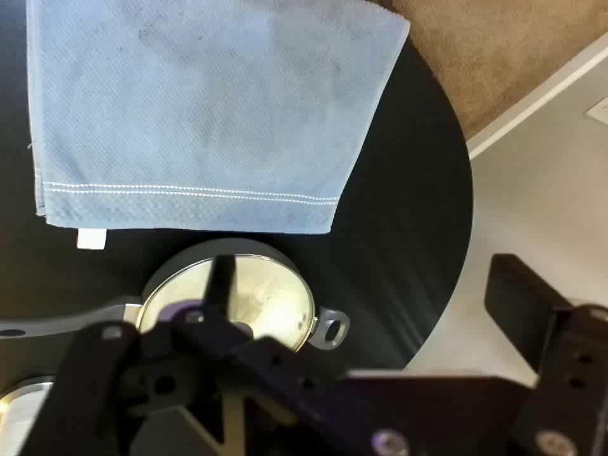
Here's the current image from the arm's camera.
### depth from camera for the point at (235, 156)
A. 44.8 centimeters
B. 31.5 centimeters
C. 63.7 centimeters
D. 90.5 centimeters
C

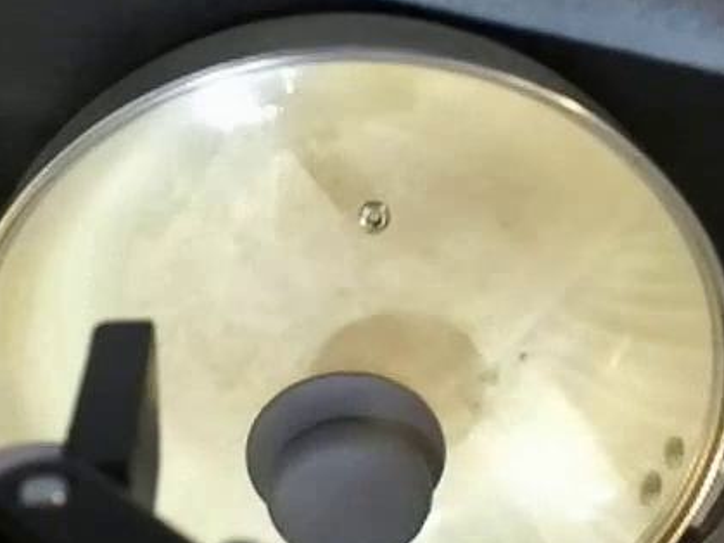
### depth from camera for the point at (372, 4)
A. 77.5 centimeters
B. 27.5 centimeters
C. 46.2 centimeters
C

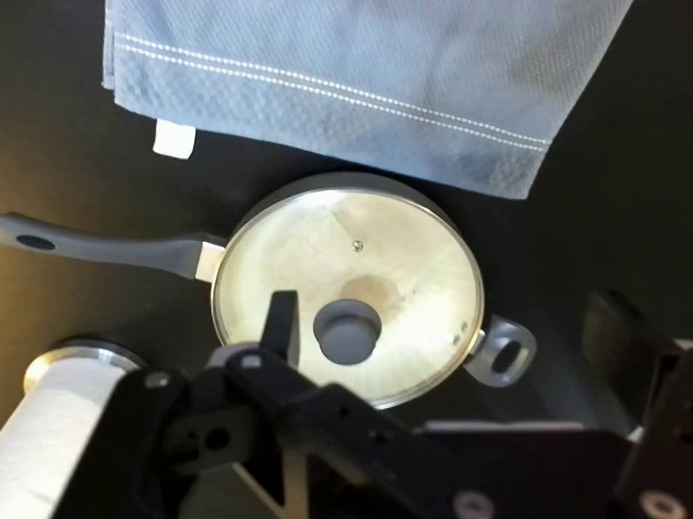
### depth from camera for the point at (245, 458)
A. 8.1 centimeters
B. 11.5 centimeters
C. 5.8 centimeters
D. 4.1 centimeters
B

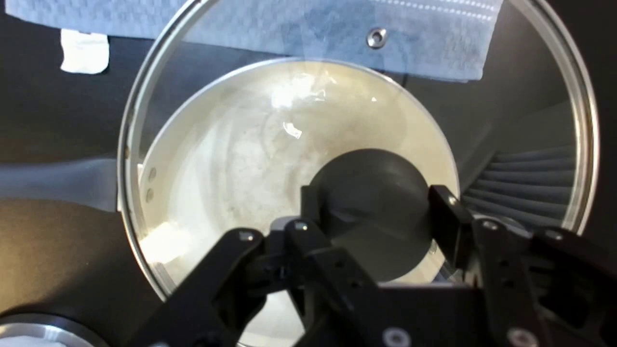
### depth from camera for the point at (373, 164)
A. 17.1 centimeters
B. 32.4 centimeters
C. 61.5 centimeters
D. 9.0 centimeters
A

